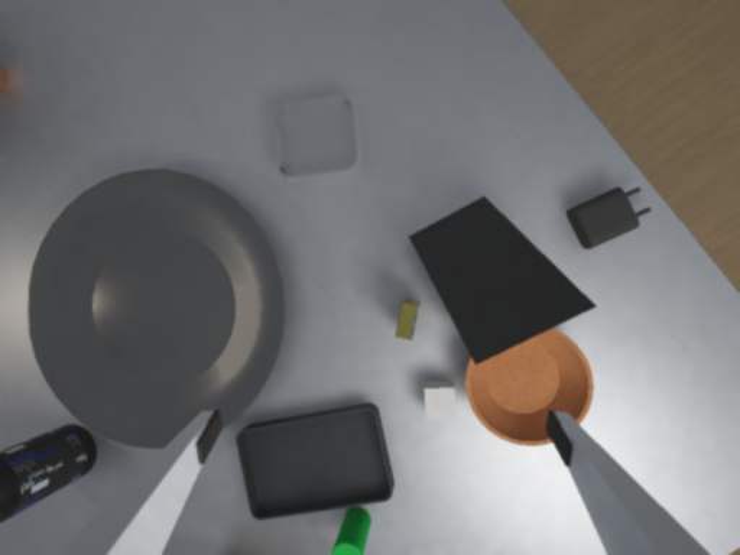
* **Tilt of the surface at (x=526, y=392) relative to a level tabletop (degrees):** 0
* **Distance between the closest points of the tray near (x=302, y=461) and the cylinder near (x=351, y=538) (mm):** 8
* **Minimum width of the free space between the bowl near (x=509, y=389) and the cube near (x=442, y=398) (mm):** 11
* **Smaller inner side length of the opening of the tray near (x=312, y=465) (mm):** 82
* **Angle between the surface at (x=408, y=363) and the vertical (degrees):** 90
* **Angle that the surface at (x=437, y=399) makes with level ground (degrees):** 0
